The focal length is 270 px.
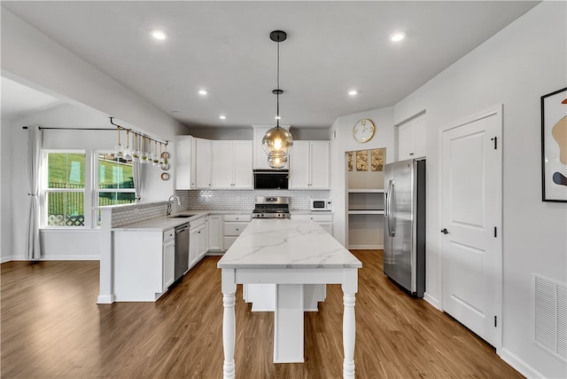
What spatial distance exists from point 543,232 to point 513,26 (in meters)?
1.60

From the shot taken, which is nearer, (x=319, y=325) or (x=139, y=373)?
(x=139, y=373)

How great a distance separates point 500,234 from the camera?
2.22m

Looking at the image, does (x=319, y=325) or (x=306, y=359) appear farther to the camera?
(x=319, y=325)

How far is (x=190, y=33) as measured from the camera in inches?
89.5

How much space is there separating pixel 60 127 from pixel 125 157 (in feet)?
9.30

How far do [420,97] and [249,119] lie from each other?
302cm

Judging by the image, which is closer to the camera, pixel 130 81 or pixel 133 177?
pixel 130 81

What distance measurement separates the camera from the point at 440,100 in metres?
3.05

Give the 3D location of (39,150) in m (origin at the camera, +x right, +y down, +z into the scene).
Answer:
(-4.58, -0.73, 4.99)

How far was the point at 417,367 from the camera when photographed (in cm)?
204

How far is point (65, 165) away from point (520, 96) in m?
6.87

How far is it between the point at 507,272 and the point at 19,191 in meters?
7.38

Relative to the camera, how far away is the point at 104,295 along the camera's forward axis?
322cm

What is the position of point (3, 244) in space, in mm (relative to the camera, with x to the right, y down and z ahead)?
(-5090, 997, 4824)

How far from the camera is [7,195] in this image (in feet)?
16.1

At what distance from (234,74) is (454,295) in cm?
345

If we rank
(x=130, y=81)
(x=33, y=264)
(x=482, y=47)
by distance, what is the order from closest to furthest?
1. (x=482, y=47)
2. (x=130, y=81)
3. (x=33, y=264)

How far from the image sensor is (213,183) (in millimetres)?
5738

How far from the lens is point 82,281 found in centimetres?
393

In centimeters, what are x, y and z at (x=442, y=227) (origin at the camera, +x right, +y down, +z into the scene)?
(180, 43, 301)

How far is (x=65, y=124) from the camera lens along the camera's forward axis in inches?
200

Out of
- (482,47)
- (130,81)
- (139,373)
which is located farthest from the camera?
(130,81)
